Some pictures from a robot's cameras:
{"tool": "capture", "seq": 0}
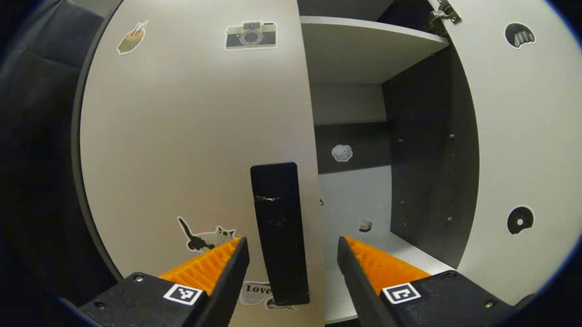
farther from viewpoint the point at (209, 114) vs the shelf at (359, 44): The shelf at (359, 44).
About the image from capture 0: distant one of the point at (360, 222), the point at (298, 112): The point at (360, 222).
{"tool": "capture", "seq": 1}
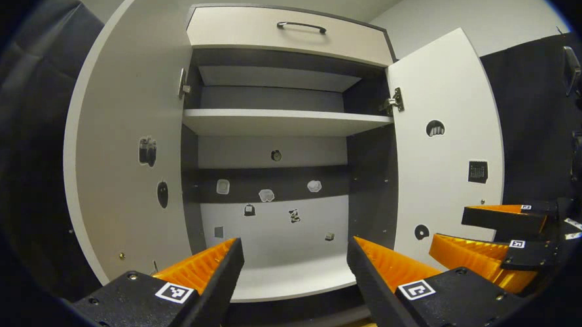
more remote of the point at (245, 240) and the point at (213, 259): The point at (245, 240).
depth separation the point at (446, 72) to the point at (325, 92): 44.0cm.
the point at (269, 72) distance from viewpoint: 51.8cm.
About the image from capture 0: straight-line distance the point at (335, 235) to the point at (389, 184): 21.1cm.
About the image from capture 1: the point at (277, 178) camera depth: 68.3cm.
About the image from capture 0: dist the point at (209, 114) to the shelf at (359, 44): 24.4cm.
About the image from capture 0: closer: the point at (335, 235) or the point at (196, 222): The point at (196, 222).
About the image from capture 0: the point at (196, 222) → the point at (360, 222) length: 46.1cm.
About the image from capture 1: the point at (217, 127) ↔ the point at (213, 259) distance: 41.2cm.
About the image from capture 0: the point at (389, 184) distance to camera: 51.6cm.
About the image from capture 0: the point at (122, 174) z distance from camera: 15.1cm.
